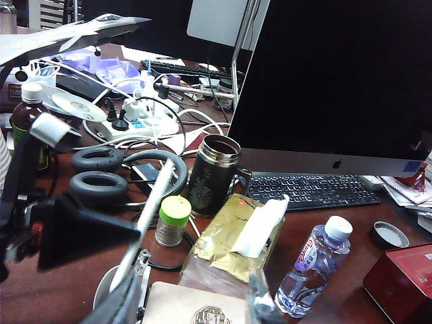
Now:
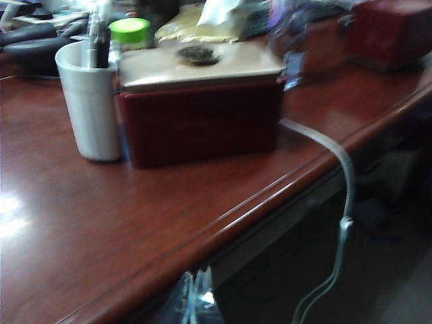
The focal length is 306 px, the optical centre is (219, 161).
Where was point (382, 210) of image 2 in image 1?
out of view
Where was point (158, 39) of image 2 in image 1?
[193, 253]
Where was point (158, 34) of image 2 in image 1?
[195, 249]
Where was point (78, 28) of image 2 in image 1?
[142, 157]
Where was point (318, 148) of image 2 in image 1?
out of view
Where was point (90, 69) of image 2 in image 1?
out of view
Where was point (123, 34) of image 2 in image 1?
[170, 217]
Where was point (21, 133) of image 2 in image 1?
[47, 295]
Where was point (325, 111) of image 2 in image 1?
out of view
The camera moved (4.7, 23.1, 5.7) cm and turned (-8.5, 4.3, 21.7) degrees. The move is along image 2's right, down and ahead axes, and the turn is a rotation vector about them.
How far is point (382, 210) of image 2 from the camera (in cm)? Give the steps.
Match in image 1: out of view, so can't triangulate
Depth ≈ 130.9 cm
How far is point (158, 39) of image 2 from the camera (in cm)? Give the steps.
Match in image 1: (193, 253)
Lens distortion: small
With the camera's turn undone = (193, 253) rotated by (8.5, -4.3, -21.7) degrees = (198, 214)
Shift in y = 214 - 39 = 175 px
Pixels from centre = 214 - 161 = 53 px
Depth = (focal length * move down - pixels from centre * move ahead) / shift = (306 * 23.1 - 53 * 5.7) / 175 = (7068.6 - 302.1) / 175 = 6766.5 / 175 = 38.7 cm
